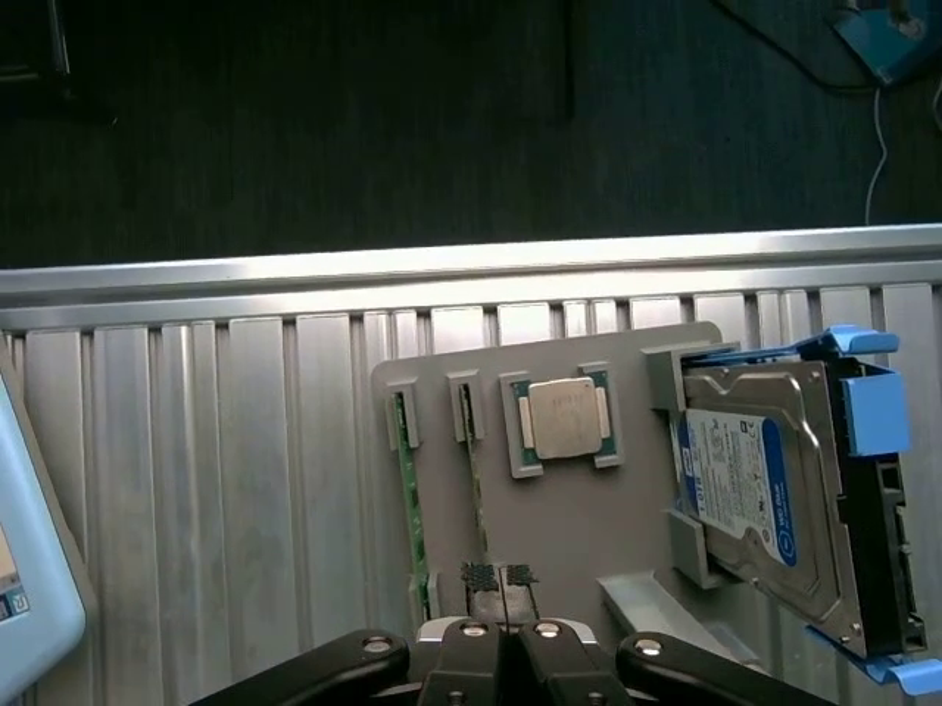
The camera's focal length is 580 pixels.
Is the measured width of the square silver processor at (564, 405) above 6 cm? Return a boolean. False
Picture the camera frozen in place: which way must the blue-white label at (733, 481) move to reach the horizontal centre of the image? Left.
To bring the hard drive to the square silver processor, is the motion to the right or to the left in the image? Left.
